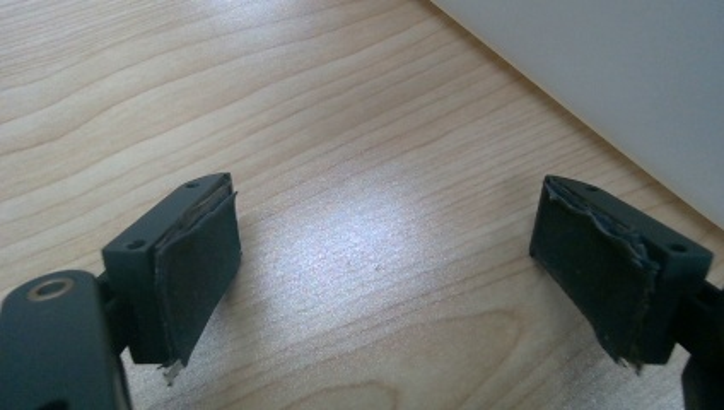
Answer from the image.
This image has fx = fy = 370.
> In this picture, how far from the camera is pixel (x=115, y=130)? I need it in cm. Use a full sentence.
In camera coordinates, pixel (x=115, y=130) has a depth of 14.0 centimeters.
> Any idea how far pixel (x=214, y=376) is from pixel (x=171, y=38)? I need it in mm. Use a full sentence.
Going straight from pixel (x=214, y=376) to pixel (x=171, y=38) covers 140 millimeters.
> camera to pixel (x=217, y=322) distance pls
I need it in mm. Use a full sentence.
Pixel (x=217, y=322) is at a depth of 100 millimeters.
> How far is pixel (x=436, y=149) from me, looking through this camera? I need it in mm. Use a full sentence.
From the lens, pixel (x=436, y=149) is about 140 millimeters away.
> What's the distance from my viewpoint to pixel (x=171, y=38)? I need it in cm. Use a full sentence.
The distance between the lens and pixel (x=171, y=38) is 16.0 centimeters.
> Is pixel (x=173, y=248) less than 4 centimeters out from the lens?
no
